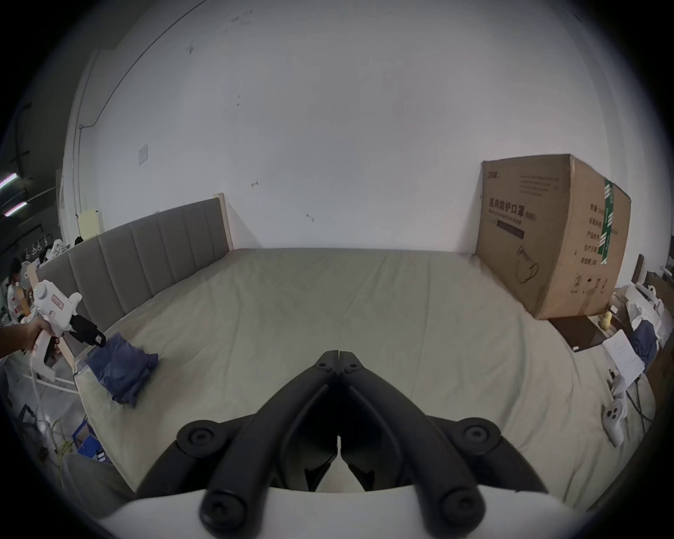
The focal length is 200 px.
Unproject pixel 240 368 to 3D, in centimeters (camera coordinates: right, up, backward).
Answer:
(-20.4, -21.1, -36.1)

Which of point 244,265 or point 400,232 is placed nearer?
point 244,265

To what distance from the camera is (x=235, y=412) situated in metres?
0.266

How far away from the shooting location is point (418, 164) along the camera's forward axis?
843 millimetres

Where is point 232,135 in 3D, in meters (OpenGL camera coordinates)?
(-0.644, 0.830, -0.943)

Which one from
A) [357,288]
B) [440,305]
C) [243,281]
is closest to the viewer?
[440,305]

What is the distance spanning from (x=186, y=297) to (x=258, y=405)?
1.965 feet

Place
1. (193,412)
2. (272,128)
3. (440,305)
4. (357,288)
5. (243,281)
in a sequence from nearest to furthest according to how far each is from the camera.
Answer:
(193,412) → (440,305) → (357,288) → (243,281) → (272,128)

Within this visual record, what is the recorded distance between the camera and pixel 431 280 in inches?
26.68

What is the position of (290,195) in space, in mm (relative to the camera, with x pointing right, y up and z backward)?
(-256, 414, -1041)

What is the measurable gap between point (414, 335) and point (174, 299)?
34.17 inches

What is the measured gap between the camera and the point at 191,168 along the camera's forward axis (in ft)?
3.529

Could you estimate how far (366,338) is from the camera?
44.5 cm

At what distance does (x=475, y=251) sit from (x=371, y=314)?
825 mm

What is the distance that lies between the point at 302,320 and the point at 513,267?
2.543 feet

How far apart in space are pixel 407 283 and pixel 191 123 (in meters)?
1.732

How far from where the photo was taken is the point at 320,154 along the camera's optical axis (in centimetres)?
92.0

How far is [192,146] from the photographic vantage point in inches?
39.56

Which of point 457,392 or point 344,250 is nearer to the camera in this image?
point 457,392

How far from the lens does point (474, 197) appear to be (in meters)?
0.835

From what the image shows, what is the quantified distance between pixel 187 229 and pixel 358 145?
0.984m

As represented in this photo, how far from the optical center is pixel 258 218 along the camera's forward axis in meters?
1.135

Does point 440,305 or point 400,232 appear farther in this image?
point 400,232
